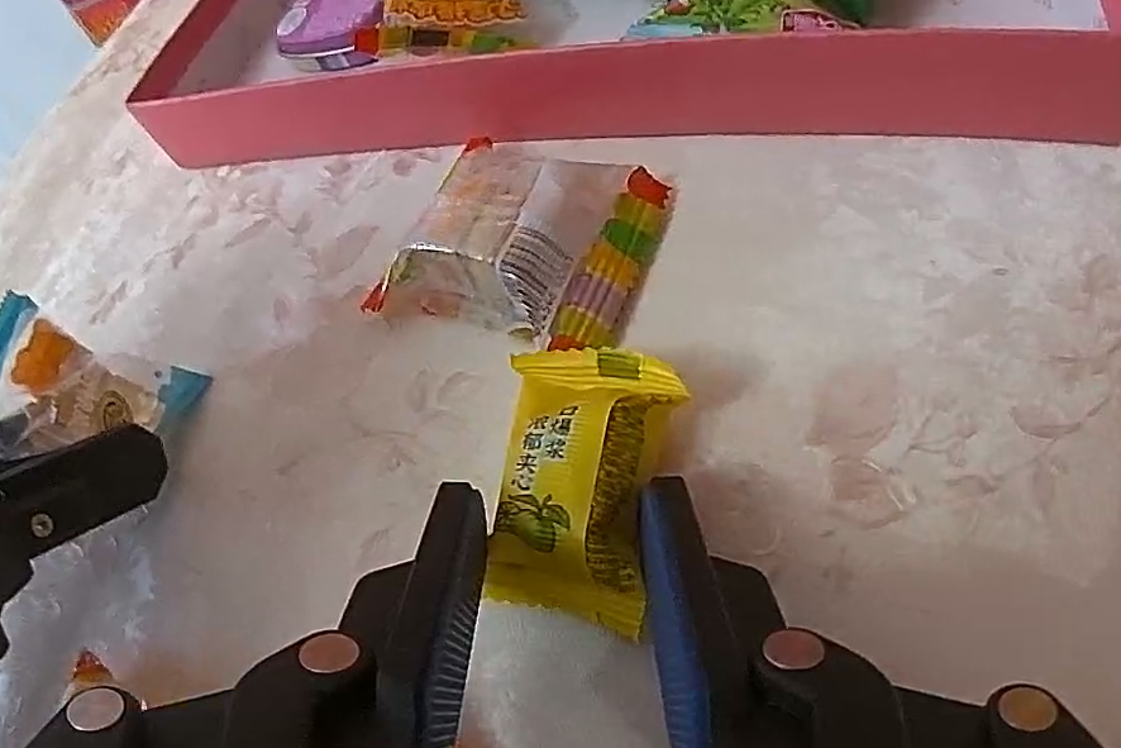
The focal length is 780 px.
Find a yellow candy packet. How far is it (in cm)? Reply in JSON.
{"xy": [590, 411], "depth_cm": 12.0}
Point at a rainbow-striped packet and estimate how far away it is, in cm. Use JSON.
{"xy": [597, 296], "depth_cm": 15.0}
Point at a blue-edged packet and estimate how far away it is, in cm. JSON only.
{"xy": [34, 389], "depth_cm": 15.9}
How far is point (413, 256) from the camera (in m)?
0.159
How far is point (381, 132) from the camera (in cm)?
19.9
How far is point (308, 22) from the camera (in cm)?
23.2
